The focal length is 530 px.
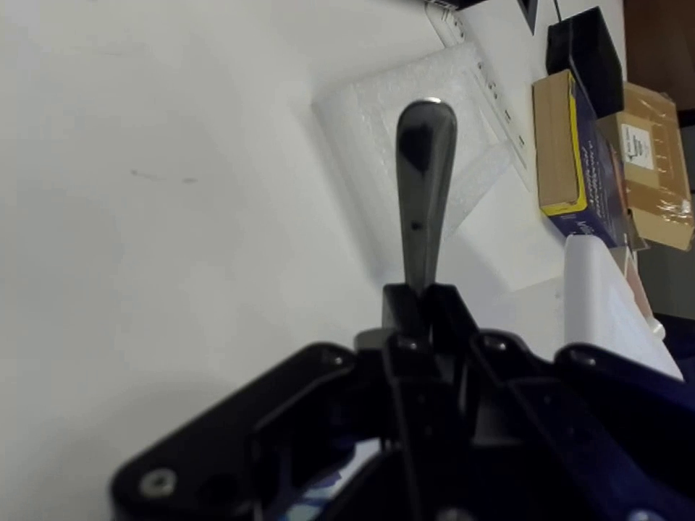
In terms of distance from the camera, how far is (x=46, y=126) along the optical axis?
7.25 inches

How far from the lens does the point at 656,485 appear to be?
7.8 centimetres

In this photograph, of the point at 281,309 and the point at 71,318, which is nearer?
the point at 71,318

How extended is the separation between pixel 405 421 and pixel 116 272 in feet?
0.47

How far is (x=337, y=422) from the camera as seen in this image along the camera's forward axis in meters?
0.12

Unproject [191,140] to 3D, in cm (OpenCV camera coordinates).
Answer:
(-7.0, -5.4, 23.6)

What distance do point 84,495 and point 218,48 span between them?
0.673 ft

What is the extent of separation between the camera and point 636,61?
7.961 ft

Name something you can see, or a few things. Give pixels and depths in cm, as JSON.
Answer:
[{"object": "spoon", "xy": [426, 173], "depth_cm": 17.5}]

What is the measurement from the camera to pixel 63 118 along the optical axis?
19.0cm

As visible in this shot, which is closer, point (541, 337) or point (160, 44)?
point (160, 44)

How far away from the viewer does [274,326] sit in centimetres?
25.6

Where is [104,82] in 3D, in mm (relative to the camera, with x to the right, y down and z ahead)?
(-96, -71, 206)

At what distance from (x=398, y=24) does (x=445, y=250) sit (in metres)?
0.18

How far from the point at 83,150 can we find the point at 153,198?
1.27 inches

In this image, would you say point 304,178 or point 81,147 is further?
point 304,178

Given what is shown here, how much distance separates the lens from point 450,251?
428mm

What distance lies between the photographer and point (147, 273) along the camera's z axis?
0.21m
